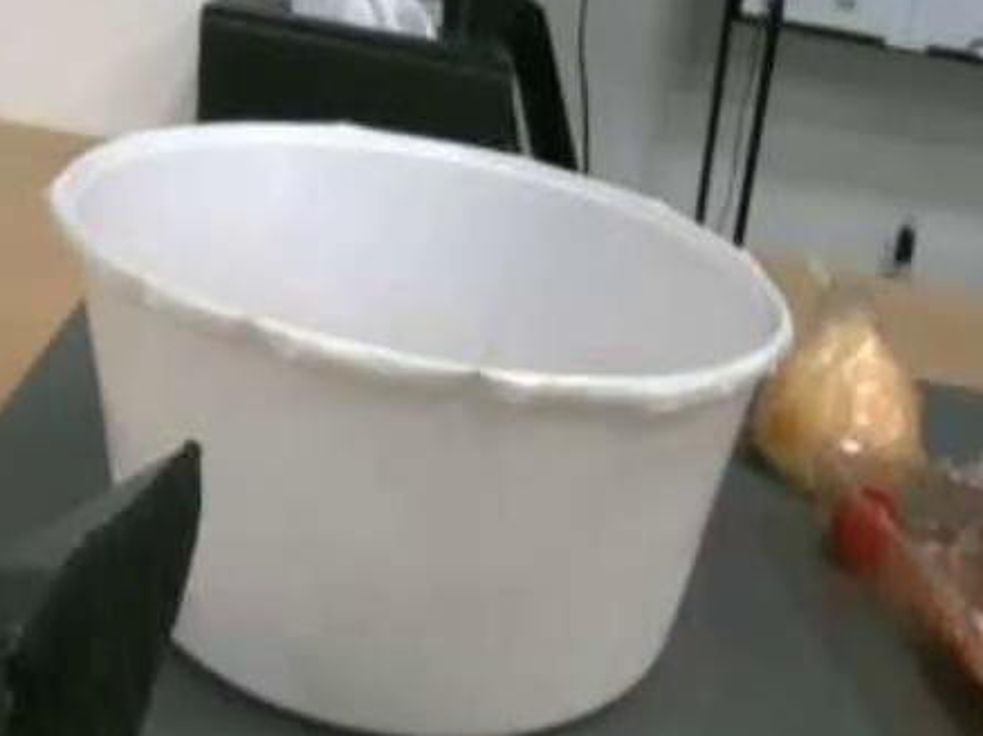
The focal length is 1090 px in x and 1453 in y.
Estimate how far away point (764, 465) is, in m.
0.518
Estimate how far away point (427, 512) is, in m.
0.278
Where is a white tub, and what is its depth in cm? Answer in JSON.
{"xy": [425, 514], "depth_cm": 27.9}
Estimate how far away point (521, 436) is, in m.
0.271
